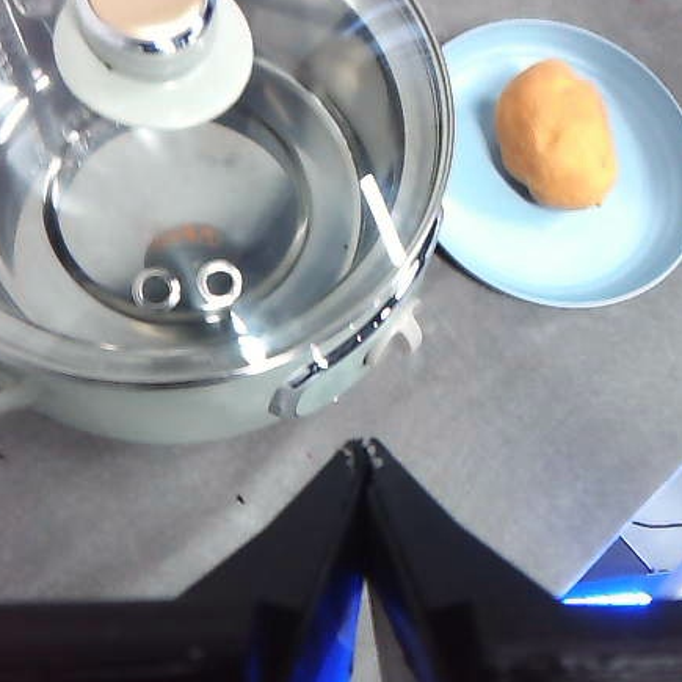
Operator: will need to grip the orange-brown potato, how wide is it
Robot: Approximately 6.5 centimetres.
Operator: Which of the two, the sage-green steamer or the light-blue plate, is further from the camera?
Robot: The light-blue plate, I'd say.
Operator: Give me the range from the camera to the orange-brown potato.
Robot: It's 41.9 centimetres away.
